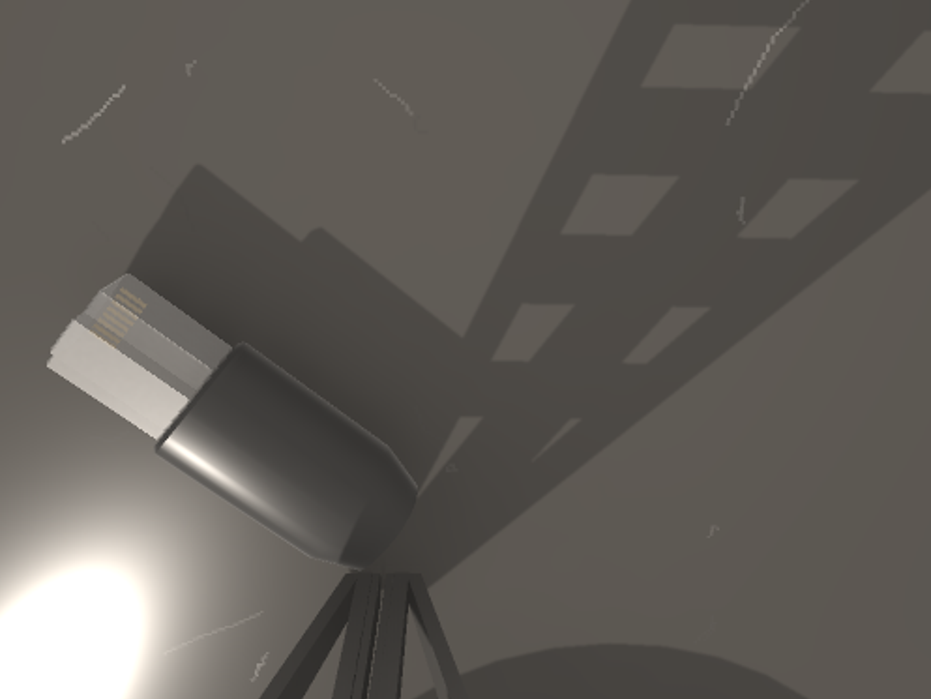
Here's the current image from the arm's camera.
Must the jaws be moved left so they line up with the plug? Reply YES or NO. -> YES
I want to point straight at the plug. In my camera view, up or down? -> Up
